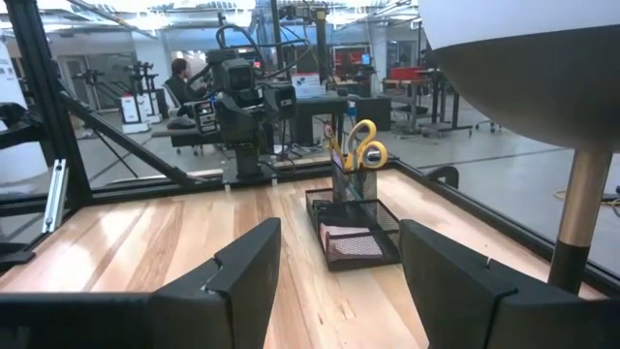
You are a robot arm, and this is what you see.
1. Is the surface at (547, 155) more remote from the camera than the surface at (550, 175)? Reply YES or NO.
YES
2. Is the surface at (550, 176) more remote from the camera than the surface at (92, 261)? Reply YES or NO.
YES
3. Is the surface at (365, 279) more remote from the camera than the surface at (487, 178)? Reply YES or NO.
NO
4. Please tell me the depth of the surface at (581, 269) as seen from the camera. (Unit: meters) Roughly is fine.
0.2 meters
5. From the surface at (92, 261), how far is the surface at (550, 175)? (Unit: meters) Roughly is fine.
3.8 meters
